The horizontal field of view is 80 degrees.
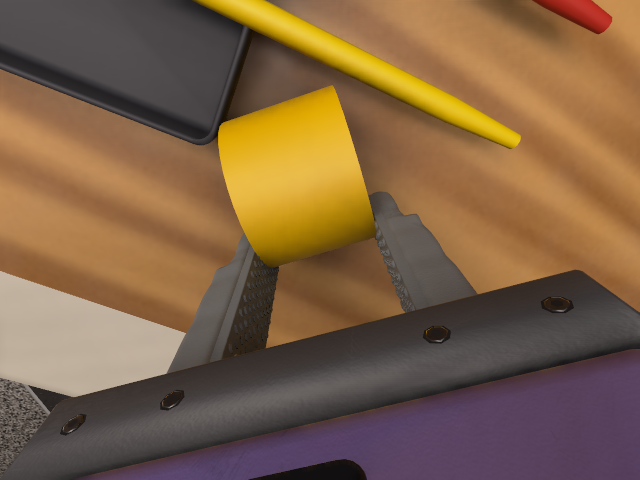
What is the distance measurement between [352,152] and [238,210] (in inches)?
1.90

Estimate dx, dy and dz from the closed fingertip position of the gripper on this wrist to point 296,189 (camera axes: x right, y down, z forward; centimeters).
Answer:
(-0.9, -1.5, -4.3)

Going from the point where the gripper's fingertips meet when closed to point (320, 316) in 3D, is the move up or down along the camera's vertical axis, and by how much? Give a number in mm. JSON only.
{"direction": "down", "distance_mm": 54}

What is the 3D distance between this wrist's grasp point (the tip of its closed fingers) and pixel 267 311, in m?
0.05

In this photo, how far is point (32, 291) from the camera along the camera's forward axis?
220 millimetres

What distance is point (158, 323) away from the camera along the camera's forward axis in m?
0.24

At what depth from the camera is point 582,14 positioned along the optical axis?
0.17 meters

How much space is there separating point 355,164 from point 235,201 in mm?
47

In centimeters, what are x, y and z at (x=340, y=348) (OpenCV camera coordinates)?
(0.4, 2.0, 7.1)

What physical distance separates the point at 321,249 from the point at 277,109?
6.1 cm

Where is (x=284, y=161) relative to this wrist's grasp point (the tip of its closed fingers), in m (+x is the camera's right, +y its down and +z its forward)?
(-0.014, -0.026, -0.044)

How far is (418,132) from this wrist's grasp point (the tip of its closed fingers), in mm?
83

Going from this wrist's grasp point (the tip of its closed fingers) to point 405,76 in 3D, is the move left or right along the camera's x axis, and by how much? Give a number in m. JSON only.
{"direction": "right", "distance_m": 0.037}

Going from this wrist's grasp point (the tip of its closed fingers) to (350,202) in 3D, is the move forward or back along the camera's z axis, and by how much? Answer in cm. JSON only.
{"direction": "back", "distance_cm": 4.1}

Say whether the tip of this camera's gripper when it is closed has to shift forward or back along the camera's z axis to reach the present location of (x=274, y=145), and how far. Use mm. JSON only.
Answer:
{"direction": "back", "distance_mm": 42}

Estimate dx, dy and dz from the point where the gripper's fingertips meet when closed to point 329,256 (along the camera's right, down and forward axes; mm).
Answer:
(6, 14, 48)

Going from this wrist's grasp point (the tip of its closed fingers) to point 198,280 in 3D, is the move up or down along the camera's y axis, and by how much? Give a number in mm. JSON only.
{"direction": "down", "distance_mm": 28}

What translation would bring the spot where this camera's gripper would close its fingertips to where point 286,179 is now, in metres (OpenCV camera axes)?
(-0.013, -0.019, -0.044)

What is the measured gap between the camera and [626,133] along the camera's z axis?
22.7cm

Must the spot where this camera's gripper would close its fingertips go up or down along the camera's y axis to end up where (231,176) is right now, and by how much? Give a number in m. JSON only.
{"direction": "up", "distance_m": 0.020}
